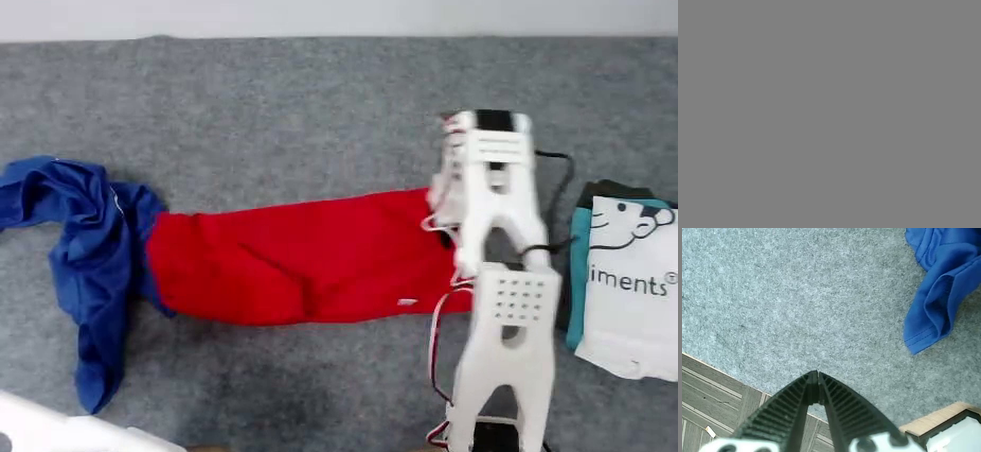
Query: Is the blue shirt @ (936, 289) less than 10cm from the camera?
Result: no
Query: What is the Euclidean distance between the blue shirt @ (936, 289) and the spot at (909, 427)?
Result: 15.4cm
Query: Where along the depth axis is the spot at (909, 427), counting from the camera?
Result: 23.9cm
Query: Okay, the spot at (733, 412) versus the spot at (750, 343): which one's closer to the camera?
Result: the spot at (750, 343)
Query: Distance of the spot at (898, 300) from the lens?
Result: 22.0cm
Query: In this photo, does the spot at (812, 244) lie less than 35cm from the point the shot was taken from?
Result: yes
Query: What's the camera's distance to the spot at (783, 277)?
Result: 25.3cm
Query: Depth of the spot at (782, 434) from the viewer?
Result: 8.3cm
